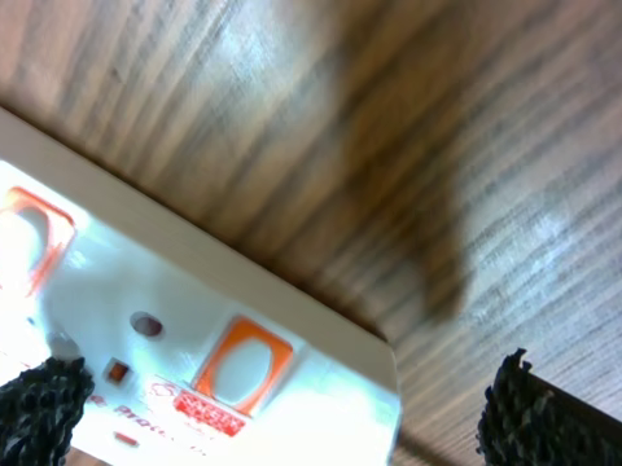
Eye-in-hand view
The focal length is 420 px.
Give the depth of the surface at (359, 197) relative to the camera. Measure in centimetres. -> Around 9.7 centimetres.
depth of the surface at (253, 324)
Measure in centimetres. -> It's about 9.2 centimetres away.
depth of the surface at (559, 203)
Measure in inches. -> 3.8 inches or so.
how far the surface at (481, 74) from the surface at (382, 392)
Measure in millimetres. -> I'd say 72 millimetres.
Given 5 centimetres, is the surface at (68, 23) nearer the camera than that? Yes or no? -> no
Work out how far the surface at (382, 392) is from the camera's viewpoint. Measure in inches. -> 3.9 inches, roughly.
